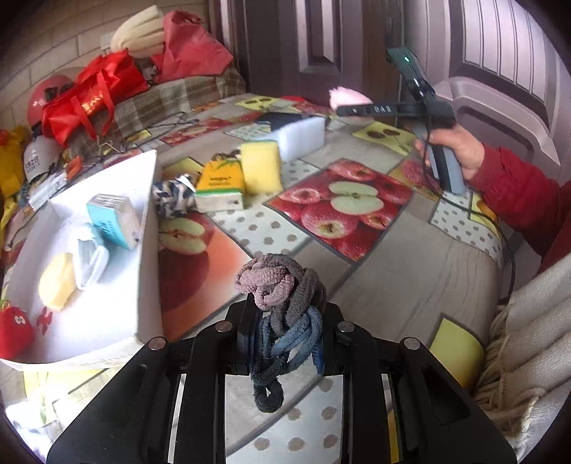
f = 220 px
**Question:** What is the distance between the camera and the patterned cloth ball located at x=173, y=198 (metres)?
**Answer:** 0.211 metres.

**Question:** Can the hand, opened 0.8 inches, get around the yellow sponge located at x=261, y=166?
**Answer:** Nope.

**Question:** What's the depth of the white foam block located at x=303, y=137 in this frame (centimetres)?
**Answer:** 29.6 centimetres.

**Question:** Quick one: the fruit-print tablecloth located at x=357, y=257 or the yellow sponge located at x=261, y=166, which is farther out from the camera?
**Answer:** The yellow sponge.

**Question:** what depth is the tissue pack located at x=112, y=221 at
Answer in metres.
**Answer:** 0.165 metres.

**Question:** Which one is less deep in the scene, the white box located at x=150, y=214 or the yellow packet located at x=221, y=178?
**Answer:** The white box.

